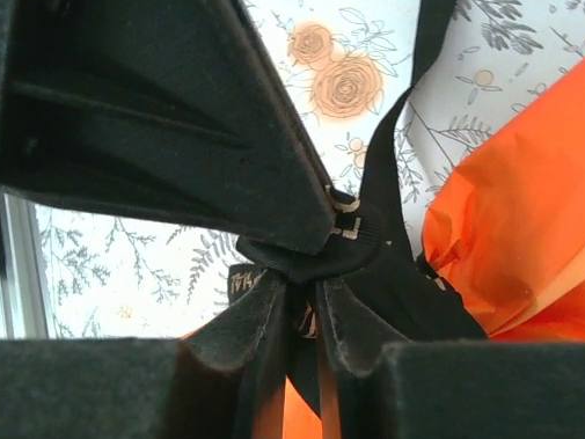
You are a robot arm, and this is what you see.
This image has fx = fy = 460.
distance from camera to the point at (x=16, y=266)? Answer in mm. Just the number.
353
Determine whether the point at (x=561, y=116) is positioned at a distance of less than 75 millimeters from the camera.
No.
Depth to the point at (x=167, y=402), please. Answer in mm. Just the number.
36
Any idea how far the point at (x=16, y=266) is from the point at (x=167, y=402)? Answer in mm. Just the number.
375
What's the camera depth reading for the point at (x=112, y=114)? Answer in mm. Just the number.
91
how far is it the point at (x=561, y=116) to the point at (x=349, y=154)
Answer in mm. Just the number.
118
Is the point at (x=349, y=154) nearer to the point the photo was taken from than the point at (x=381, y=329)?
No.
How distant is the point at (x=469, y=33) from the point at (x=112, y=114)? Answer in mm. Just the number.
220
